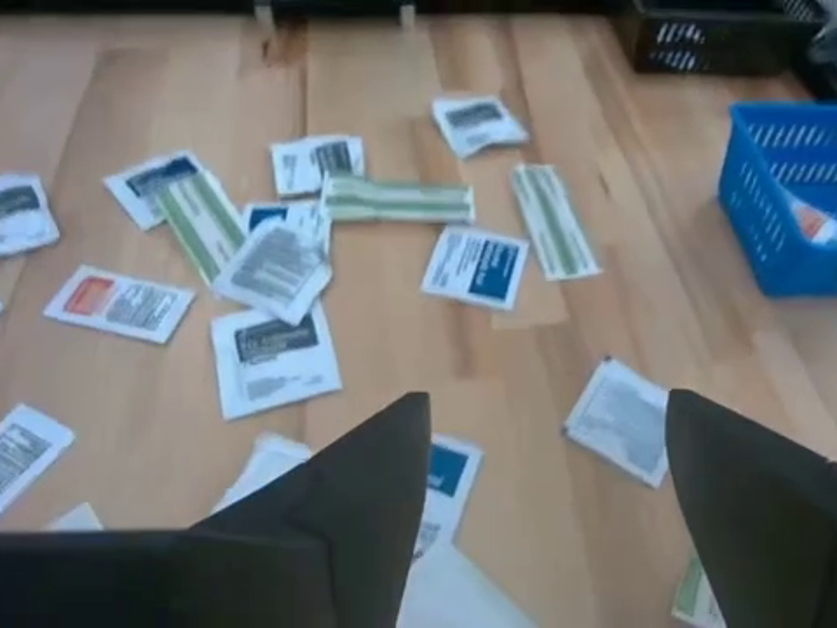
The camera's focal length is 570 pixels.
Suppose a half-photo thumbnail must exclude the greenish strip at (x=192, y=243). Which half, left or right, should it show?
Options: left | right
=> right
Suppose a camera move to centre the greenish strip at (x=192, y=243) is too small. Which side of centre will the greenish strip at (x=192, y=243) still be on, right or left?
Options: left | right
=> left
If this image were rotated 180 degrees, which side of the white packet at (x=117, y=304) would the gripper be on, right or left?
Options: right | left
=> left
